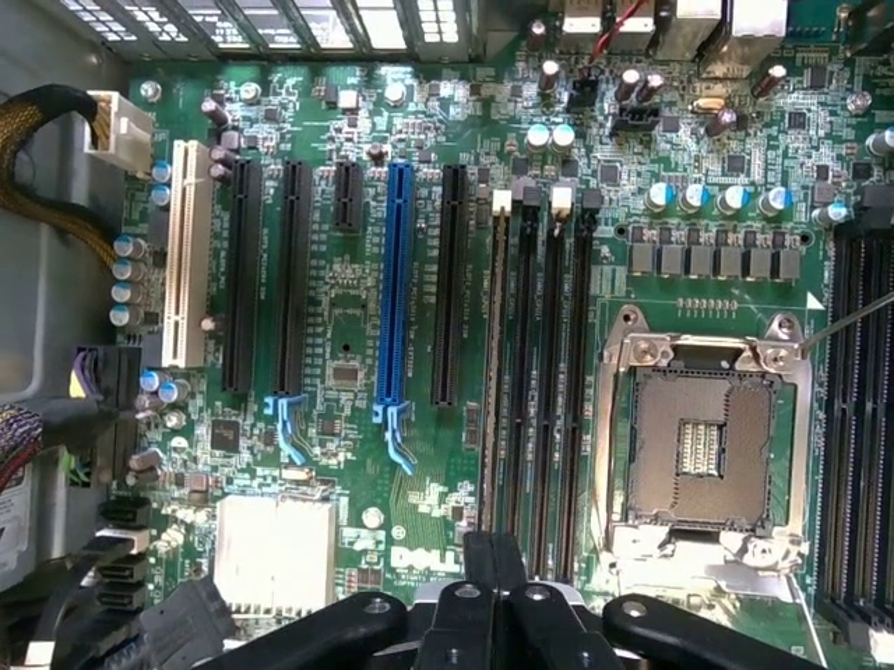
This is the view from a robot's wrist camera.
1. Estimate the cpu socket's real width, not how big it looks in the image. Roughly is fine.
8 centimetres
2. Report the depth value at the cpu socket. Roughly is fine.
20 centimetres
